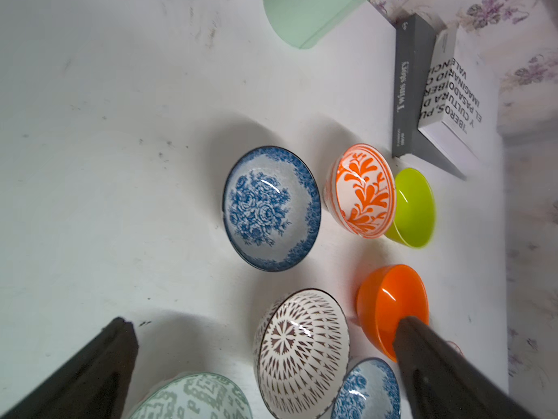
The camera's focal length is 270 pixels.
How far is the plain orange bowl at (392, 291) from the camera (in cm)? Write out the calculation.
Real span ≈ 11.2 cm
Edge pixels: (366, 336), (419, 275)
Span in the image = √((419 − 366)² + (336 − 275)²) = 81 px
Distance from the camera = focal length × real span / span in the image = 270 × 11.2 / 81 = 37.3 cm
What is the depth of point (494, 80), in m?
0.55
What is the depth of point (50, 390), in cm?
6.4
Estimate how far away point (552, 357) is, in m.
0.62
